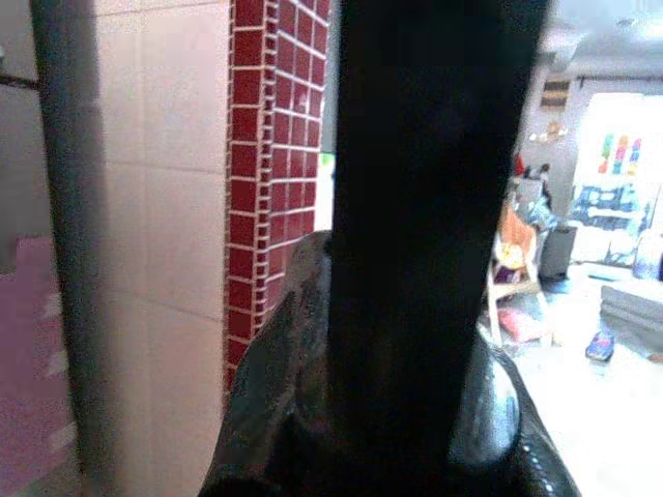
Prompt: what depth is the spot at pixel (25, 273) at
Report lengths in millimeters.
Response: 604 millimetres

Prompt: What is the distance between the spot at pixel (7, 278) and the spot at pixel (264, 331), measured point to point? Report lengths in millimeters.
Response: 679 millimetres

Prompt: Give the depth of the spot at pixel (267, 82) relative to the camera. Report lengths in millimeters.
Response: 508 millimetres

